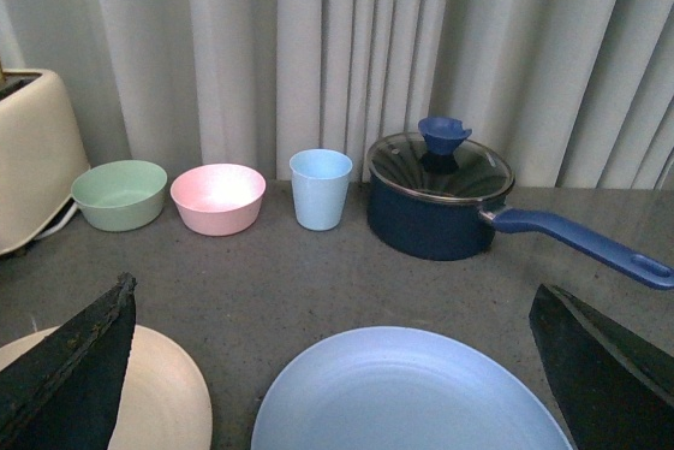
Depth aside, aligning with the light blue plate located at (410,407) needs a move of 0.09 m right and 0.27 m down.
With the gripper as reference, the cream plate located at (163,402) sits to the left.
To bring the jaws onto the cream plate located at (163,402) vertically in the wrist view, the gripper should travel 0.26 m down.
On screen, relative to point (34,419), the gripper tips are higher.
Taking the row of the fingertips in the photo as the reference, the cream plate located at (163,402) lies below it.
